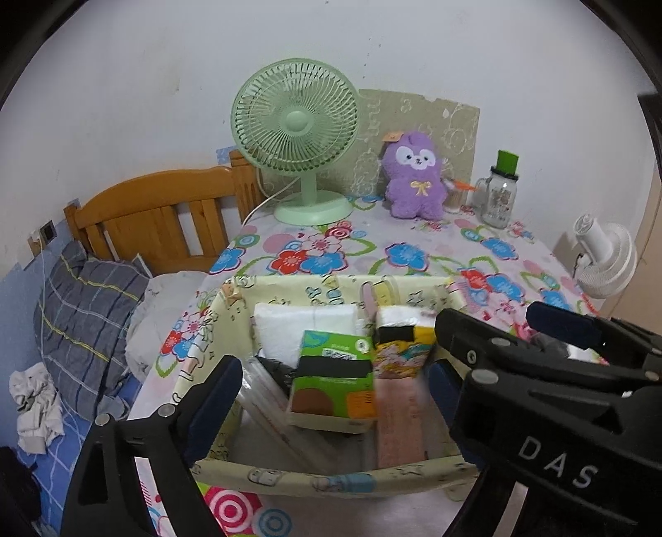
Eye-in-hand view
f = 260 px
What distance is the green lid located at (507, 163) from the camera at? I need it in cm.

41.3

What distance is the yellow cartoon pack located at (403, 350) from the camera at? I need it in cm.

19.9

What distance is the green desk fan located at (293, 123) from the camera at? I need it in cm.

32.8

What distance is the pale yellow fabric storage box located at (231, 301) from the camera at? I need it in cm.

19.8

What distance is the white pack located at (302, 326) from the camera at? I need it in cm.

19.9

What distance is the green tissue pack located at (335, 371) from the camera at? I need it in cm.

16.0

